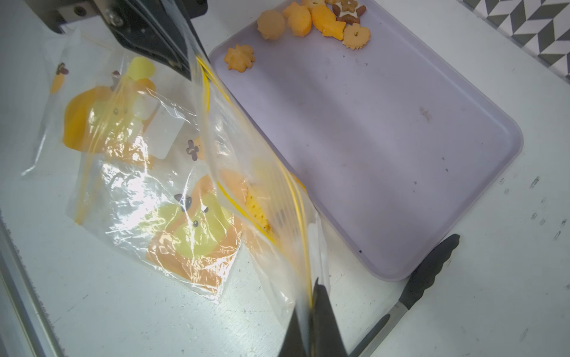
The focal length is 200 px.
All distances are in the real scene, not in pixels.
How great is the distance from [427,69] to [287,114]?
232 mm

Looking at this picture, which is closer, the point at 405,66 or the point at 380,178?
the point at 380,178

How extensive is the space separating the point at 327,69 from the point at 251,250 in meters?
0.266

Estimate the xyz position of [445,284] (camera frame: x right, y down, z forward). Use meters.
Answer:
(0.176, 0.109, 0.230)

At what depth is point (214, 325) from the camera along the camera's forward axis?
219 millimetres

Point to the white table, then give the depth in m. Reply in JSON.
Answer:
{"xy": [123, 309], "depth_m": 0.222}

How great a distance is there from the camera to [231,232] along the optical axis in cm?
24.1

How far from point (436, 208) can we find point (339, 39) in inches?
10.73

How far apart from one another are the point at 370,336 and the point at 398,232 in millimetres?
111

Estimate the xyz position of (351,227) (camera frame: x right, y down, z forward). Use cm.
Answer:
(7.1, 5.0, 24.5)

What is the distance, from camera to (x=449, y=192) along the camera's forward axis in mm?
258

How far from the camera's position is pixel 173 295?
226 millimetres

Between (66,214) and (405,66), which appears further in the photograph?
(405,66)

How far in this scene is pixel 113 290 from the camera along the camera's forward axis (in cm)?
22.7

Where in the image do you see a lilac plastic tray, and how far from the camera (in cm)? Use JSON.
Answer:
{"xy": [386, 139], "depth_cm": 27.7}

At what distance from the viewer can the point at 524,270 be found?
0.235m

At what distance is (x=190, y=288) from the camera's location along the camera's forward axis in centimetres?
22.8

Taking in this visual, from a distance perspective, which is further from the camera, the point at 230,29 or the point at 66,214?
the point at 230,29

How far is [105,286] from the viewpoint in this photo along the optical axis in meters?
0.228
